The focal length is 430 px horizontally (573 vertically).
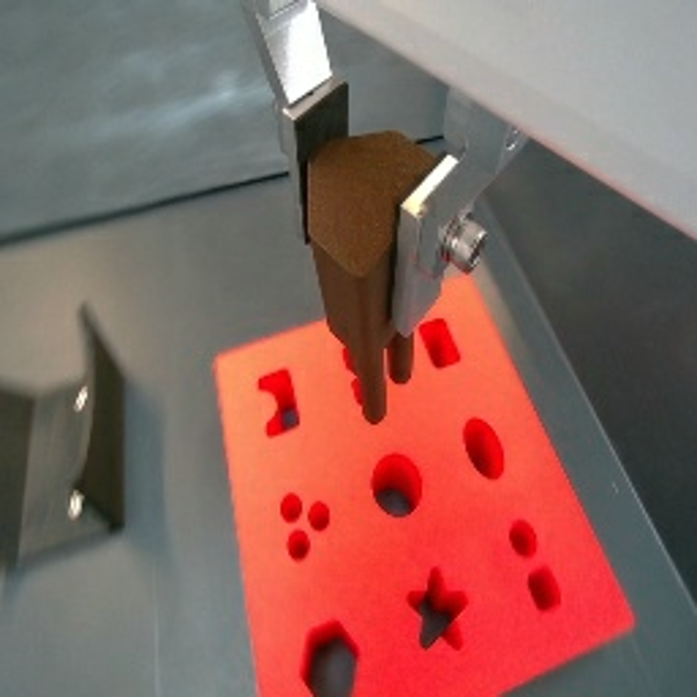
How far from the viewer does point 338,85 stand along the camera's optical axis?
132mm

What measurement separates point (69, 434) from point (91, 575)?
97mm

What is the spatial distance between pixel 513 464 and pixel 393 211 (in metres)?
0.230

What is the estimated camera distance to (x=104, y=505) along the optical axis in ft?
1.016

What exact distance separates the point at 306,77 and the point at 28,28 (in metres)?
0.476

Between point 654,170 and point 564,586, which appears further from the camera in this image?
point 564,586

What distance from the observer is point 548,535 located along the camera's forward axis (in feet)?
0.920

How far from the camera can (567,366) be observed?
0.395 m

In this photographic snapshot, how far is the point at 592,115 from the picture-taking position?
2.46 inches

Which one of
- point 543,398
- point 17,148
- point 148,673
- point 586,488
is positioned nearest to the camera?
point 148,673

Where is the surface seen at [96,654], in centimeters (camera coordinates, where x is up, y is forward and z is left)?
(-16.2, 29.6, 17.2)

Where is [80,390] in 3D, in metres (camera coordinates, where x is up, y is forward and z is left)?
(-0.029, 0.381, 0.235)

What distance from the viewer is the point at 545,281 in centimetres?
41.4

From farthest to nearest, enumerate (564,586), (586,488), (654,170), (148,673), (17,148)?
(17,148) → (586,488) → (148,673) → (564,586) → (654,170)

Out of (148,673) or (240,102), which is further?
(240,102)

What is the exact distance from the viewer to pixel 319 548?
27.8 centimetres

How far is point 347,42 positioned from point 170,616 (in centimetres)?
47.3

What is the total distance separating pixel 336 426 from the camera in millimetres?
317

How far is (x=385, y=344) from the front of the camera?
0.147m

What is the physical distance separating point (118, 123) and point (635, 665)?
0.604 meters

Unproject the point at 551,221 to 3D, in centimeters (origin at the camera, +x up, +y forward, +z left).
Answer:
(8.9, 39.8, -19.9)

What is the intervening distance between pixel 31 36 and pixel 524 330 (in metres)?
0.551

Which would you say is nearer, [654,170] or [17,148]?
[654,170]
